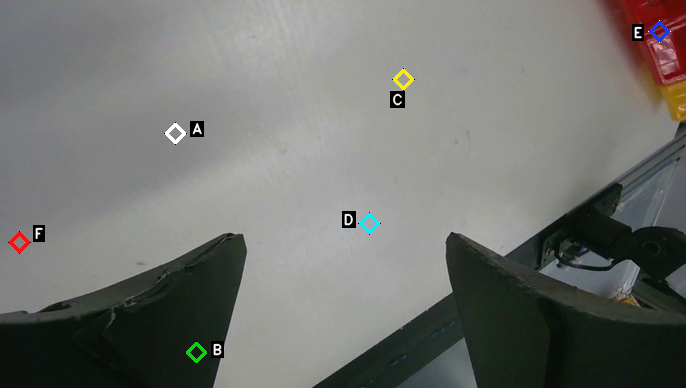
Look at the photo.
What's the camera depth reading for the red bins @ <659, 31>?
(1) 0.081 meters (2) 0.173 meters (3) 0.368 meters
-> (3)
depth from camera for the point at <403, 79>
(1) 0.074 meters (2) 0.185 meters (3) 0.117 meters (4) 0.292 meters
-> (4)
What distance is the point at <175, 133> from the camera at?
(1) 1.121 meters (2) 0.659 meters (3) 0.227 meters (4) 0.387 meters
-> (3)
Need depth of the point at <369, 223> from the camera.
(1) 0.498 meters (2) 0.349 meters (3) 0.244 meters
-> (2)
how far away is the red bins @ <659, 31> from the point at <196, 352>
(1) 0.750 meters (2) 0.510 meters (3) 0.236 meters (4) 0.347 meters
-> (2)
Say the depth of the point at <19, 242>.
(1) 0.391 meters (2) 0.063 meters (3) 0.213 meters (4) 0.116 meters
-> (3)
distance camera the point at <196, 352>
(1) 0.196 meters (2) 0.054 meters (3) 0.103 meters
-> (3)
